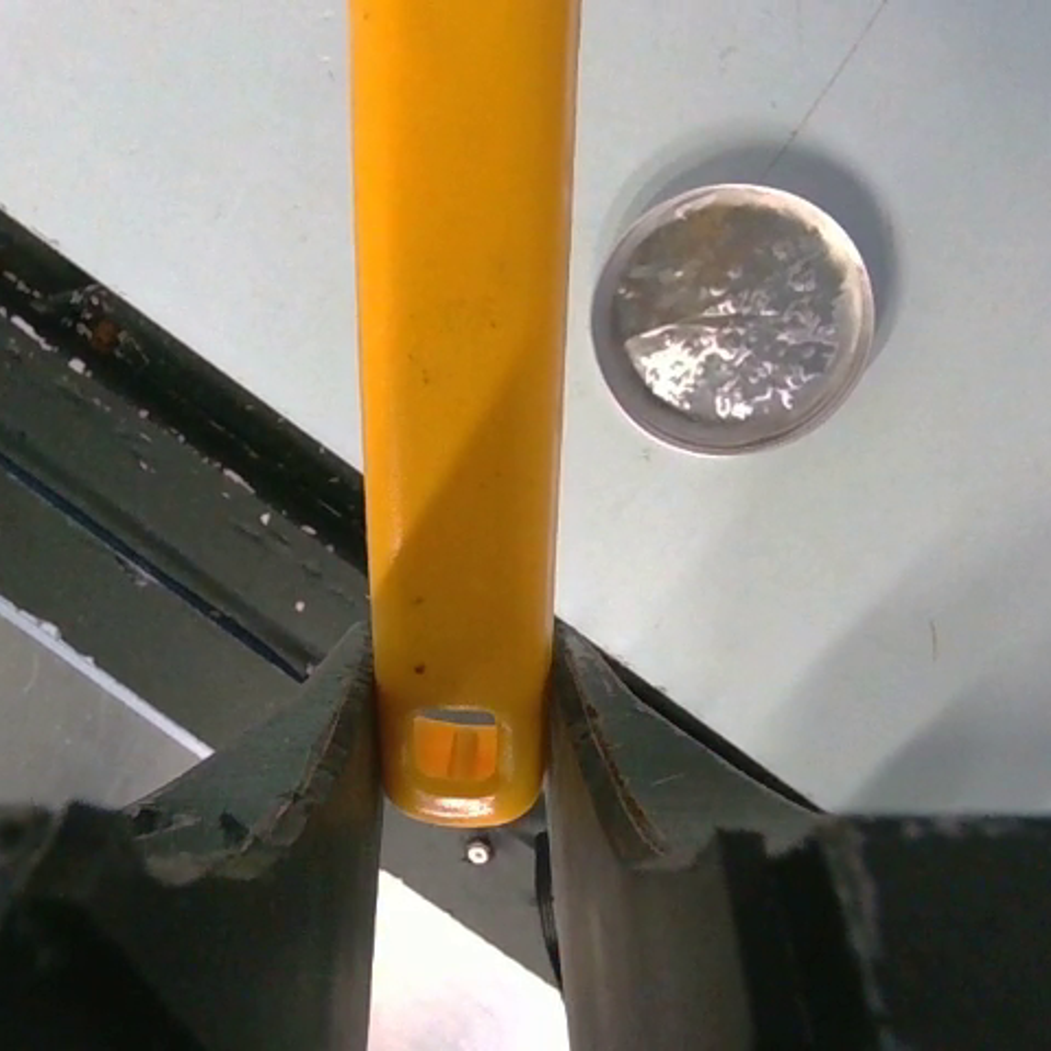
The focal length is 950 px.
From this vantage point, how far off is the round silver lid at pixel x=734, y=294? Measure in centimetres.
approx. 30.2 centimetres
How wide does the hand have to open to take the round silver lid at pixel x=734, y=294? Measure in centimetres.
approx. 8.8 centimetres
